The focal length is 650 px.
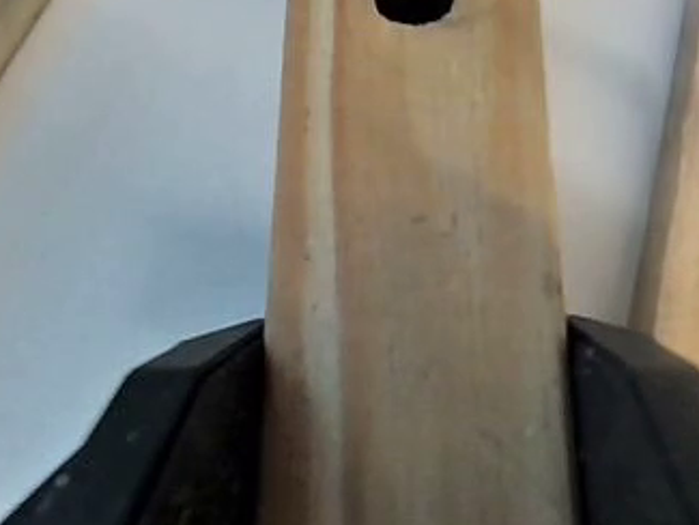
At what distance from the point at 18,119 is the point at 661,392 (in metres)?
0.127

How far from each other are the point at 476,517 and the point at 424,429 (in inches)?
0.50

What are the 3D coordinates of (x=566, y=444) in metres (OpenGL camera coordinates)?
(0.027, -0.023, -0.078)

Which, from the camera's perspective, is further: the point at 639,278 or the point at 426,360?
the point at 639,278

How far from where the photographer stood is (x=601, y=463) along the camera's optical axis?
73 millimetres

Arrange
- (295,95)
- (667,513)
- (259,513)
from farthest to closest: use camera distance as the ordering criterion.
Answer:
(295,95)
(259,513)
(667,513)

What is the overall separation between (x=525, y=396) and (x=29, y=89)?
0.116 metres

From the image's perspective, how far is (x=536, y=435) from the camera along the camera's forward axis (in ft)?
0.259

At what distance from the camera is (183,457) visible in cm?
6.8

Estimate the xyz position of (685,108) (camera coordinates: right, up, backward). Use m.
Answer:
(0.062, 0.029, -0.116)

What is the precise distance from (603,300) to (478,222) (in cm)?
3.8

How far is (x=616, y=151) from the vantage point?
0.122 meters

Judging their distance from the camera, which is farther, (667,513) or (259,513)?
(259,513)

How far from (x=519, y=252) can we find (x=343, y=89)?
0.037 meters

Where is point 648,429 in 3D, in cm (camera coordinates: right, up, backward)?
(3.0, -1.7, -6.2)

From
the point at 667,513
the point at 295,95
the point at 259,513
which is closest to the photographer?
the point at 667,513

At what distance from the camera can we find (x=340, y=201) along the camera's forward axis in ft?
0.312

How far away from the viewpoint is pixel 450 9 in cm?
10.5

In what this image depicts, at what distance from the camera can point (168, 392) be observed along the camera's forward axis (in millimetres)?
73

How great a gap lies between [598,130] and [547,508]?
77mm

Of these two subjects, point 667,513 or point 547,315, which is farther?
point 547,315

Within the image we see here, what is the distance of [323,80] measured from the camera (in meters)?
0.103

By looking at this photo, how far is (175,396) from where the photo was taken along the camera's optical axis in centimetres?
7.2
